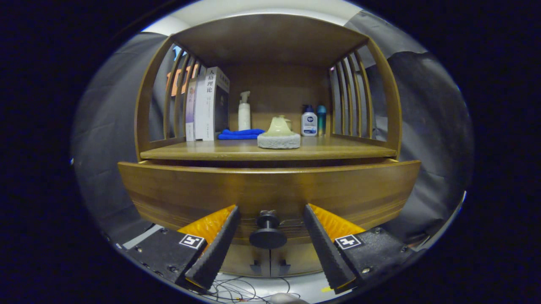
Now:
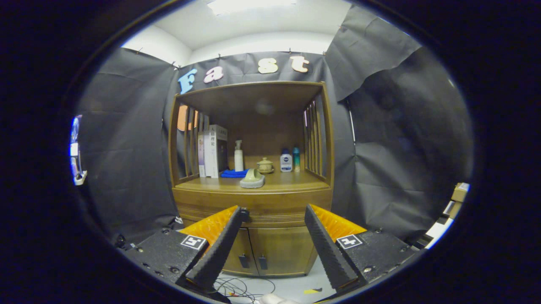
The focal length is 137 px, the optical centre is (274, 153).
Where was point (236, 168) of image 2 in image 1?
[241, 127]
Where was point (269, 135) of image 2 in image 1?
[286, 89]
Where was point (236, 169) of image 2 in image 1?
[241, 128]
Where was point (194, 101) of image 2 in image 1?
[192, 37]
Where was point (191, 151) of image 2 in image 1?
[175, 106]
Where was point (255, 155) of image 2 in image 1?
[266, 112]
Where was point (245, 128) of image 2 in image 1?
[255, 79]
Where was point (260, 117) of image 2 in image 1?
[276, 67]
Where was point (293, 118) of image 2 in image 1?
[317, 73]
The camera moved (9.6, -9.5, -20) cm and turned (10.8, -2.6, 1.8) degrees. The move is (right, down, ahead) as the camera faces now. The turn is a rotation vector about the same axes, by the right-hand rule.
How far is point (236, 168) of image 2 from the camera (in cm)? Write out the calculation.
Same point in image 1: (241, 127)
Lens distortion: too large to triangulate
Estimated depth ≈ 69.3 cm
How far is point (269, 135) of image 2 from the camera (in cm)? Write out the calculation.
Same point in image 1: (286, 89)
Lens distortion: too large to triangulate
Estimated depth ≈ 74.6 cm
